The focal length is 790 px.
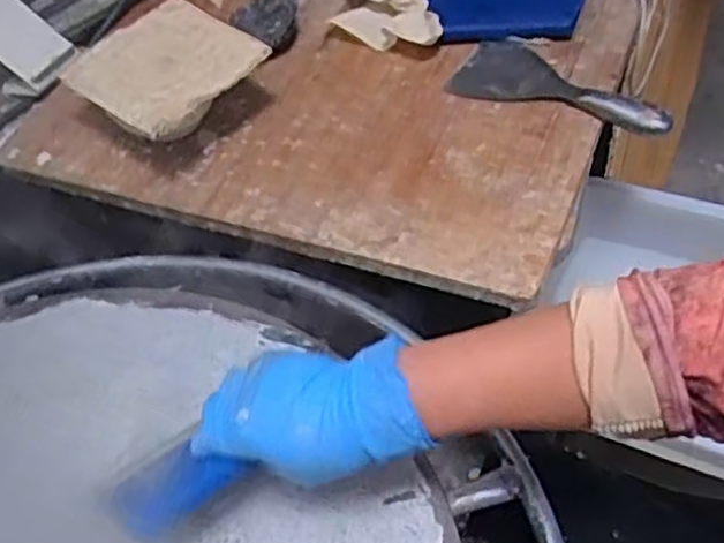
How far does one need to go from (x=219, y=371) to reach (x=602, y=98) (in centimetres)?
43.5

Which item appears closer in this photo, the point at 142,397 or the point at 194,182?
the point at 142,397

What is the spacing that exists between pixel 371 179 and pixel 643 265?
14.29 inches

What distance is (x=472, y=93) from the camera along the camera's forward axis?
805 mm

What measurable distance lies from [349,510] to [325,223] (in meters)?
0.28

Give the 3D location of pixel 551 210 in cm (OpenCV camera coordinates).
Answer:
(16.9, -5.3, 69.5)

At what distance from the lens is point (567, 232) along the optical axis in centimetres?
69.9

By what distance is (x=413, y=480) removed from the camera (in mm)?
533

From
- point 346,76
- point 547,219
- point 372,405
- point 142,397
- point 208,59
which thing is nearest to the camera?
point 372,405

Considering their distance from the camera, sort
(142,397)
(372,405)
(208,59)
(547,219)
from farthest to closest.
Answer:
(208,59) → (547,219) → (142,397) → (372,405)

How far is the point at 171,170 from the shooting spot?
79.6 centimetres

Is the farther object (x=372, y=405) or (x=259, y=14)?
(x=259, y=14)

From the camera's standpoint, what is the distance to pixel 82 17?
0.97 m

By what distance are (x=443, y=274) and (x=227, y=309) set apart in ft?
0.60

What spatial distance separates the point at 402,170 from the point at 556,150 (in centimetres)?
14.4

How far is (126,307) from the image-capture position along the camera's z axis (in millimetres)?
671

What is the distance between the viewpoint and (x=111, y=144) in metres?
0.83

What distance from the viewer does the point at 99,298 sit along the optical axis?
0.68m

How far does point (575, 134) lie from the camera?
74.1 cm

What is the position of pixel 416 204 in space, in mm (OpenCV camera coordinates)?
(51, -60, 719)

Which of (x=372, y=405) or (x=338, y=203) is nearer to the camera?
(x=372, y=405)

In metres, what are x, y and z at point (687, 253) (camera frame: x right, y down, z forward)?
(0.369, -0.020, 0.872)

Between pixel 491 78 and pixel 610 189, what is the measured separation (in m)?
0.19
